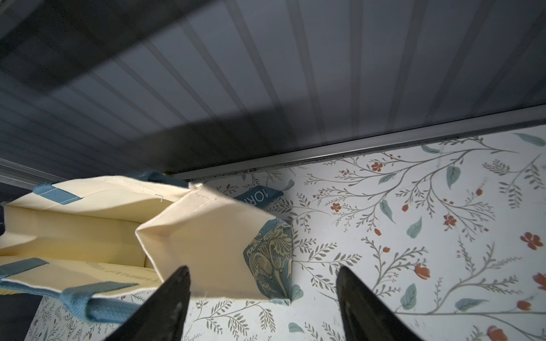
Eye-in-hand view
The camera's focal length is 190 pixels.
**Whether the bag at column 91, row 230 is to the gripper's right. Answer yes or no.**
No.

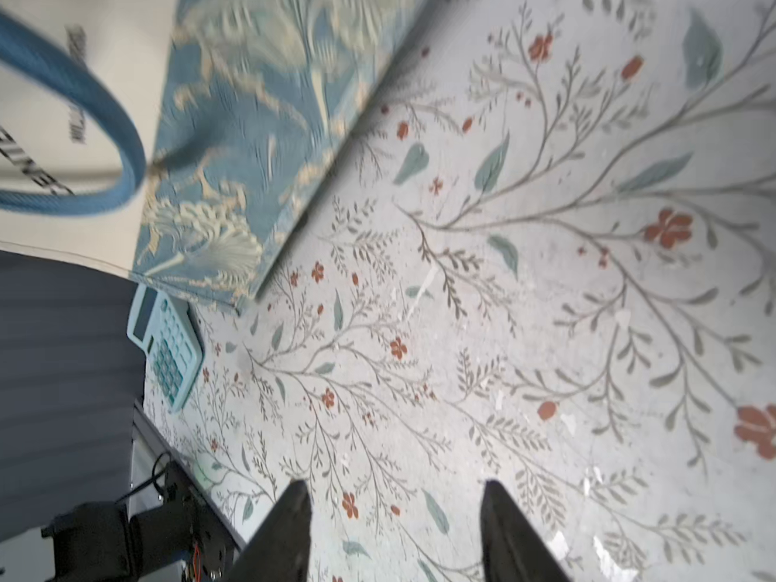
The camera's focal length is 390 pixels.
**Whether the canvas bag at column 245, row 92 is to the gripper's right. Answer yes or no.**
No.

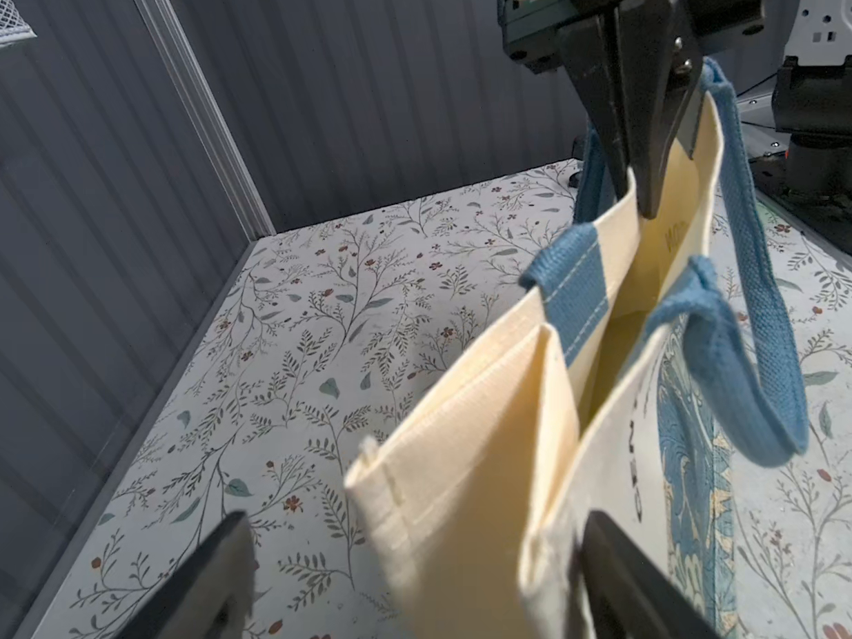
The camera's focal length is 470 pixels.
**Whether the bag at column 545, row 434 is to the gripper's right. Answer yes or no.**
Yes.

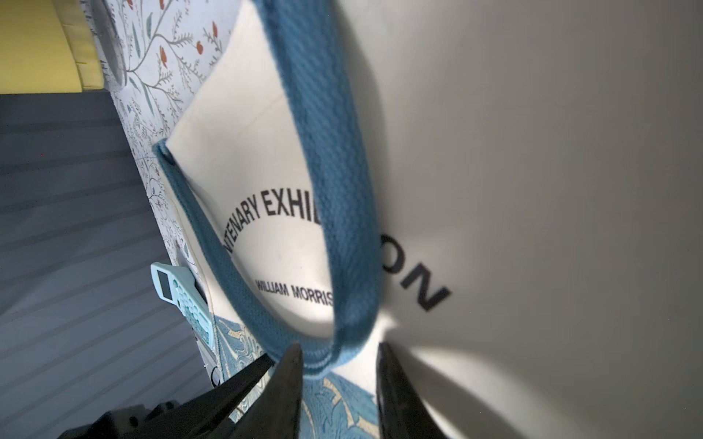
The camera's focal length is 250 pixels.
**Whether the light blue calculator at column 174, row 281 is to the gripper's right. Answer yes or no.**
No.

